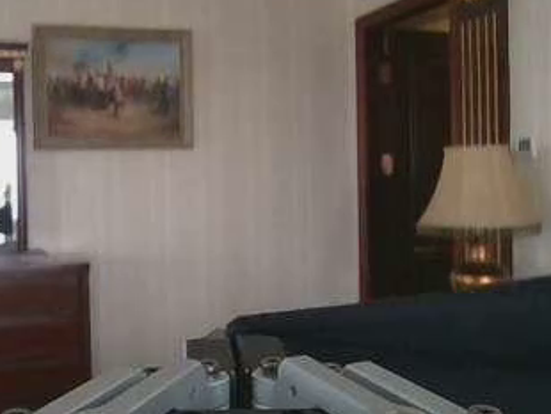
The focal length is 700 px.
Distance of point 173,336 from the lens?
3.48 metres.
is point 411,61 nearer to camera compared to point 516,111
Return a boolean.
False
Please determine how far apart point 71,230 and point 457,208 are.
1.77 metres.
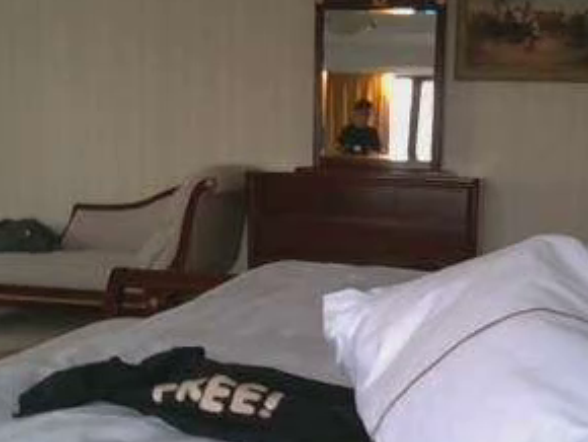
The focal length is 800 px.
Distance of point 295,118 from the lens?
4.39 metres.
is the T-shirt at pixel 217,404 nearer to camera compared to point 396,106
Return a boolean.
True
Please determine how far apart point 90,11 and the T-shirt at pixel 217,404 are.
4.06 metres.
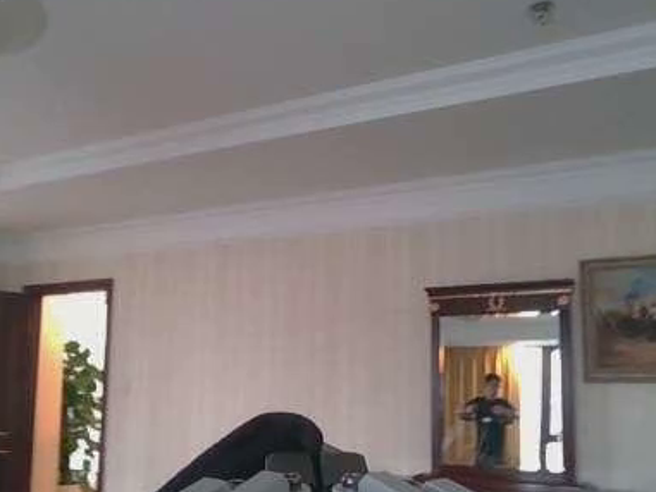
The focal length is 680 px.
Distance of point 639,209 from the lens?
3.31 metres.
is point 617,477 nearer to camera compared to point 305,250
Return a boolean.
True
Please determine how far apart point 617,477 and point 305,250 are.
2.03 metres.
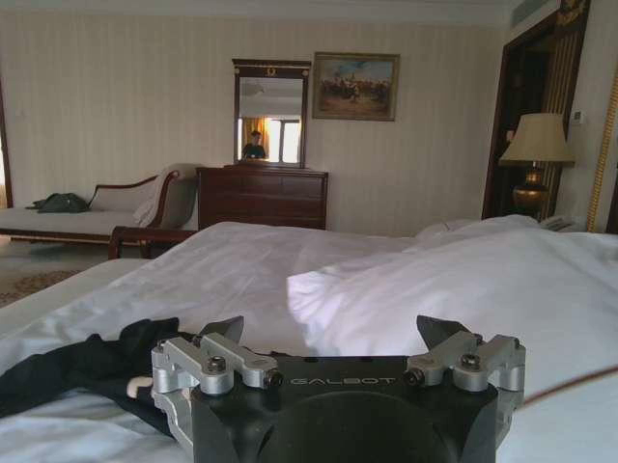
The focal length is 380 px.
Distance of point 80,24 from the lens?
3.53 metres.
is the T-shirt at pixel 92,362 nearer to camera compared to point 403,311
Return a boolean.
False
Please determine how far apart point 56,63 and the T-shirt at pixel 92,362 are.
4.16 metres.
